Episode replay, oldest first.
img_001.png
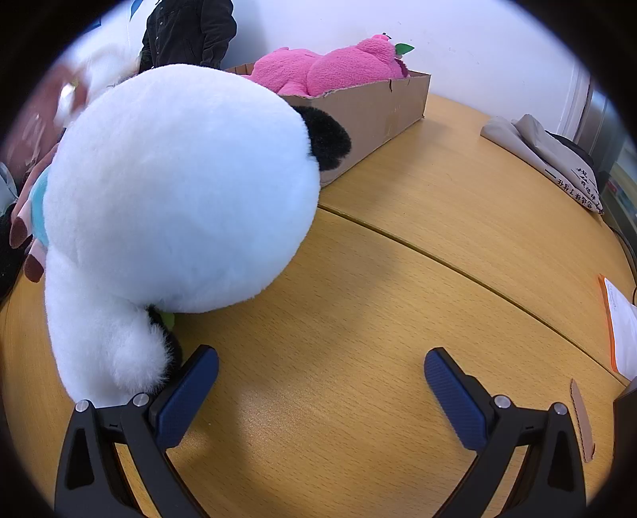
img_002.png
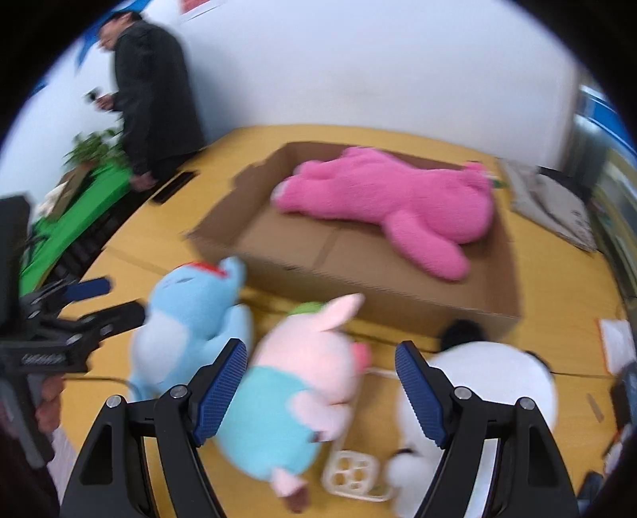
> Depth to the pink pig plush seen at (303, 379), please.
~7.2 inches
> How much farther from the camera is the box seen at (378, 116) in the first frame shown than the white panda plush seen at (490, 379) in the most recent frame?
2.5 inches
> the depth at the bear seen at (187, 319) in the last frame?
~9.0 inches
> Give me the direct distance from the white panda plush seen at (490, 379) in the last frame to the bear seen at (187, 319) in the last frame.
~11.2 inches
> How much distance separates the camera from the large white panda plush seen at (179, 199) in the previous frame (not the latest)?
~2.3 inches
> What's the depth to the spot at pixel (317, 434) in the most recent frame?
~6.2 inches
